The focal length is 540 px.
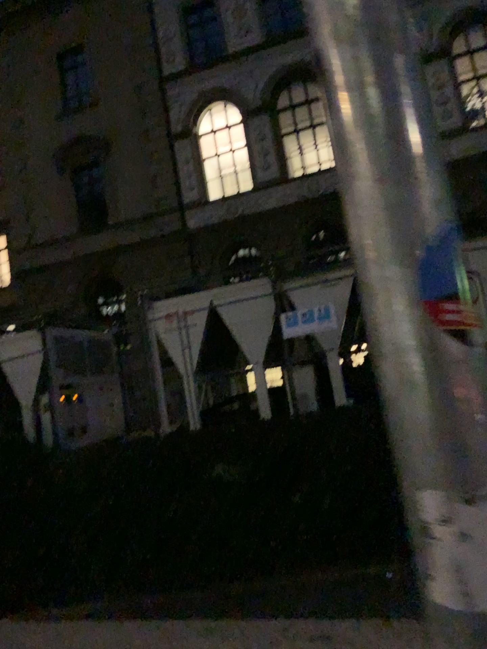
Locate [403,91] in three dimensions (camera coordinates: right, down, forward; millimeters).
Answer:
(112, -158, 378)

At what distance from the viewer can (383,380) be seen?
0.38m

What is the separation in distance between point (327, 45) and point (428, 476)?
0.32 metres

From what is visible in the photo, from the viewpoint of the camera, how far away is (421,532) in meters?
0.36

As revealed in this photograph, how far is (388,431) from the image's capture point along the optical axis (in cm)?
39

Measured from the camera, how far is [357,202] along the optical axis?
38 cm

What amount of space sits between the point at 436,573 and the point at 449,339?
152 mm

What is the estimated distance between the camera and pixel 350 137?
1.26ft

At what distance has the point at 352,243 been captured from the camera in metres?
0.40

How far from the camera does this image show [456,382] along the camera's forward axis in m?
0.34

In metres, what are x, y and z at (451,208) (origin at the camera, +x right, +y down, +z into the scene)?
(0.14, -0.08, 0.37)

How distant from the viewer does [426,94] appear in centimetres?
38

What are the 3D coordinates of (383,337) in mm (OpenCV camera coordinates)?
(99, 14, 380)

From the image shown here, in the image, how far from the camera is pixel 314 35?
1.42 ft
